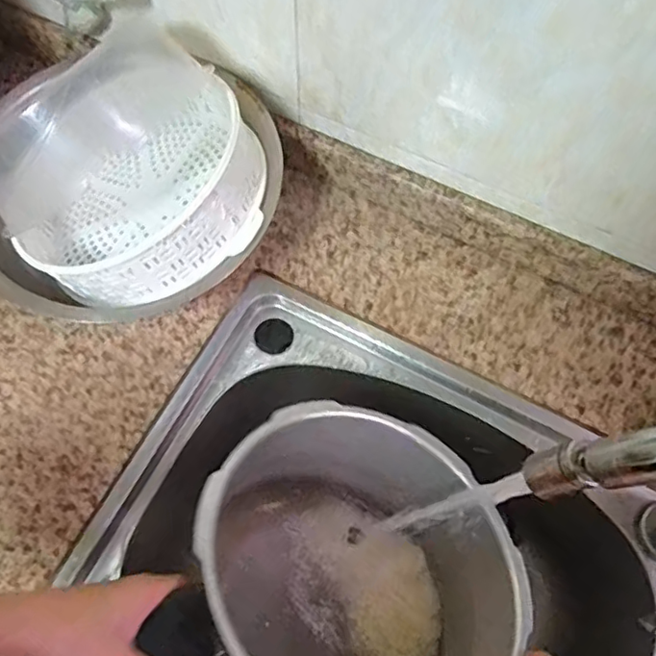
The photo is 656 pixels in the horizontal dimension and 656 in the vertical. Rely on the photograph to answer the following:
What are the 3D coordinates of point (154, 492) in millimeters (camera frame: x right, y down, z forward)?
(-158, 150, 525)

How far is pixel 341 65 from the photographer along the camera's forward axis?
0.53 m

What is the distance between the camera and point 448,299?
0.59 meters

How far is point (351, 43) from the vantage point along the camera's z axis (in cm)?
50.5

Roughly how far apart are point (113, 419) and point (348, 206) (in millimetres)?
320

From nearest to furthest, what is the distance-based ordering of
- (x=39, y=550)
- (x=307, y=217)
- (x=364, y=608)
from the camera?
(x=39, y=550) < (x=364, y=608) < (x=307, y=217)

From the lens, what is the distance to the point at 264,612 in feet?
1.69

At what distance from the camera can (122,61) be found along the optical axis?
22.06 inches

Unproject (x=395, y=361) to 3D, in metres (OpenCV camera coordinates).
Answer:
(0.063, 0.032, 0.570)

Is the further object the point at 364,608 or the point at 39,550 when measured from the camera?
the point at 364,608

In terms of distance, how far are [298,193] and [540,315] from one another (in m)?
0.28

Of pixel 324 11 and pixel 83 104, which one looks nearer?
pixel 324 11

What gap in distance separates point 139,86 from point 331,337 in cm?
30.6

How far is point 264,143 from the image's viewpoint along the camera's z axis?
21.85 inches

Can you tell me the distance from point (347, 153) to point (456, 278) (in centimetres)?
16.4

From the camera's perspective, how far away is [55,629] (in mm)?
318

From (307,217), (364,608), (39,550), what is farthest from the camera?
(307,217)

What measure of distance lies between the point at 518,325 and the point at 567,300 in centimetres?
5.6

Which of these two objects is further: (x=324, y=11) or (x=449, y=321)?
(x=449, y=321)

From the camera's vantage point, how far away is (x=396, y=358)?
1.869 feet

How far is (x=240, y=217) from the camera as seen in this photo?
0.52 meters

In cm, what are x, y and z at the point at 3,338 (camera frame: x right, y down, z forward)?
(-31.5, 1.0, 55.8)

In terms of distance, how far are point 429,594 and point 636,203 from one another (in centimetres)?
38.3
